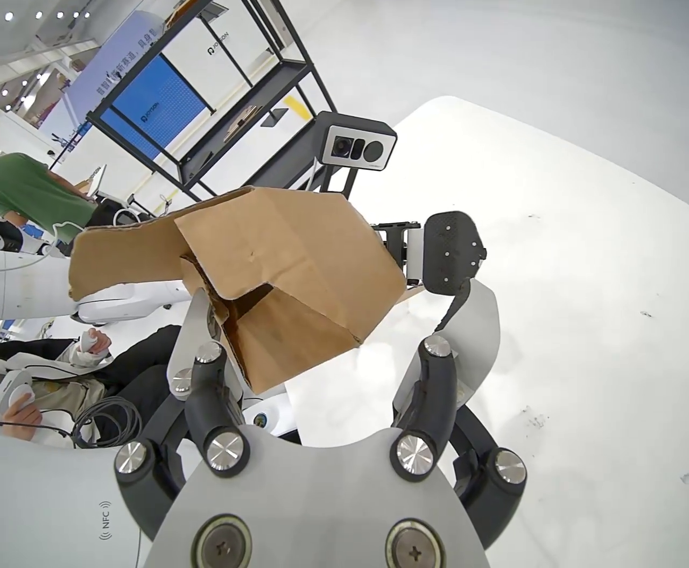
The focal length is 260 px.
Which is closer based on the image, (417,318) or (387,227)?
(387,227)

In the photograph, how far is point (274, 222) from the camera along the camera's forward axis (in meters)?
0.105

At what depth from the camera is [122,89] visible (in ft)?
2.822

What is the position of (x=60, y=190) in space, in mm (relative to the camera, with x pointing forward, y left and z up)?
(1450, 1670, 488)

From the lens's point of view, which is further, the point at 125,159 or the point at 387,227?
the point at 125,159

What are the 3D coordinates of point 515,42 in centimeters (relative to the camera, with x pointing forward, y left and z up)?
(143.7, -112.9, 141.3)

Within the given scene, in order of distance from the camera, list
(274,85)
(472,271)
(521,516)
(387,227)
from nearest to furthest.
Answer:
(472,271) < (387,227) < (521,516) < (274,85)

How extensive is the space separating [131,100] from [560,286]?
14.017ft

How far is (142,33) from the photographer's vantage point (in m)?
3.095

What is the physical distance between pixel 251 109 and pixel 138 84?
9.684 ft

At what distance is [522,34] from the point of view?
1.432m

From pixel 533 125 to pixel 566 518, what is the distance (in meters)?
1.533

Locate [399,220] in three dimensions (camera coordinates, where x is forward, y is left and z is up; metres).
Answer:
(0.468, -0.117, 0.093)

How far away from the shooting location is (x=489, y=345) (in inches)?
3.19

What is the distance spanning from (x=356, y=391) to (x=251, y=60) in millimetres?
4186

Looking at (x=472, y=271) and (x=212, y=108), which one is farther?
(x=212, y=108)

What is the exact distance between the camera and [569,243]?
31.1 centimetres

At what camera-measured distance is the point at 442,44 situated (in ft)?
5.864

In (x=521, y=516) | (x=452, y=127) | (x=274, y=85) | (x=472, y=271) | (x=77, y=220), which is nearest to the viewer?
(x=472, y=271)

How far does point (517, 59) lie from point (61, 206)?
9.256 feet

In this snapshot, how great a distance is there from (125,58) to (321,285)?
4944 millimetres

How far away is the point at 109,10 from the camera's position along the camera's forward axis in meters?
3.172

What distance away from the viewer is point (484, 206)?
15.52 inches
